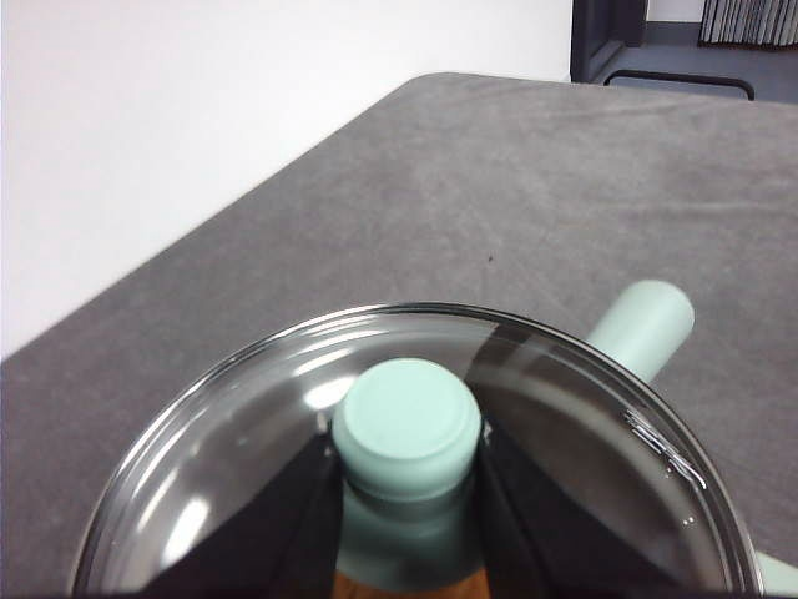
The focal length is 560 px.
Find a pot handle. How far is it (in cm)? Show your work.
Position in the image: (644, 327)
Edges: (615, 301), (675, 349)
Size in pixels = √((675 - 615)² + (349 - 301)²) = 77 px
True size ≈ 3.0 cm
Depth = focal length · true size / size in pixels = 560 · 3.0 / 77 = 21.8 cm
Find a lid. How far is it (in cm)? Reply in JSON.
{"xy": [591, 424], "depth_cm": 16.8}
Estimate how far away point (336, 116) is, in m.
0.701
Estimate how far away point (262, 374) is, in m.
0.182
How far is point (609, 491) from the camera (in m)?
0.158
